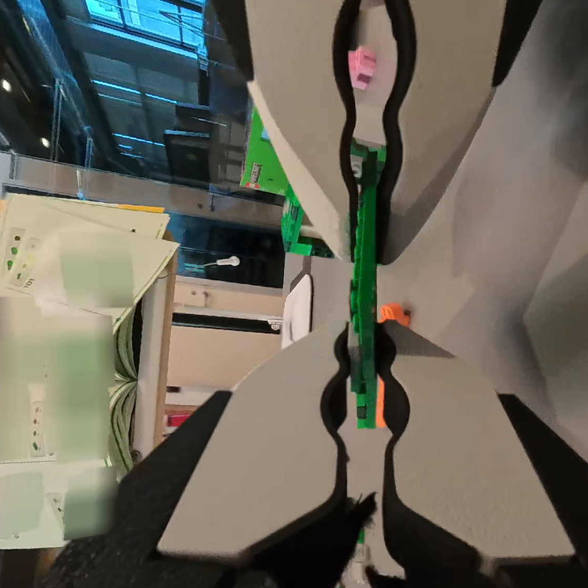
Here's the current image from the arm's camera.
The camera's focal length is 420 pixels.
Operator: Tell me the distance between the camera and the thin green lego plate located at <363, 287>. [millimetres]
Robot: 103
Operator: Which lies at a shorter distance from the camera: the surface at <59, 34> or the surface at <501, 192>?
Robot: surface at <501, 192>
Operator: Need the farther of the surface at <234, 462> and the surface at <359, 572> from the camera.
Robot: surface at <359, 572>
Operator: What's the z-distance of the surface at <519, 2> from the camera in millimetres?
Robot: 103
